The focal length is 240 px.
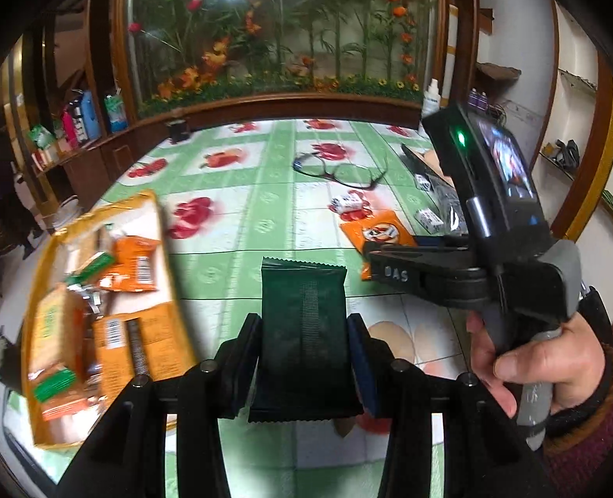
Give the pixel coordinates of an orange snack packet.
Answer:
[378,236]

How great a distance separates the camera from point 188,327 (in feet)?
0.585

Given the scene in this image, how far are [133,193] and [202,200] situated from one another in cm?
17.9

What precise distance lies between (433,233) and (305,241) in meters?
0.159

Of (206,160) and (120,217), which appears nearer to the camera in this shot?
(120,217)

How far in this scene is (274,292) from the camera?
0.130 m

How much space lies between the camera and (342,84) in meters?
1.093

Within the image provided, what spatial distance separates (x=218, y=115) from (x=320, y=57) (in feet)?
2.104

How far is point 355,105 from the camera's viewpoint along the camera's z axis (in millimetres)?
1119

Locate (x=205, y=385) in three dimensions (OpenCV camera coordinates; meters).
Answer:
(-0.033, 0.044, 0.064)

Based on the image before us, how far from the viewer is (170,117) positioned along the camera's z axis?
3.381 ft

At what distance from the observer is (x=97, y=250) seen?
0.173 meters

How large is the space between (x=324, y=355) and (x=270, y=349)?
0.026 metres

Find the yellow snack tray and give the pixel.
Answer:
(52, 244)

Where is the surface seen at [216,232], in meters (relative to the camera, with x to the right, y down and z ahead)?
(-0.105, -0.020, 0.265)

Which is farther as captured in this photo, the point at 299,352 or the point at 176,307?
the point at 176,307

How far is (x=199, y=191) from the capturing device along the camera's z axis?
0.333 m

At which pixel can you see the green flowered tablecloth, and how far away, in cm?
(244,213), 29.0 cm

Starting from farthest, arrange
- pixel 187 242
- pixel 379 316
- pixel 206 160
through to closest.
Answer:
pixel 206 160, pixel 187 242, pixel 379 316

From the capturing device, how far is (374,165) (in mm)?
394

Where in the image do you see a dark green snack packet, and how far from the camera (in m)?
(304, 338), 0.112 m
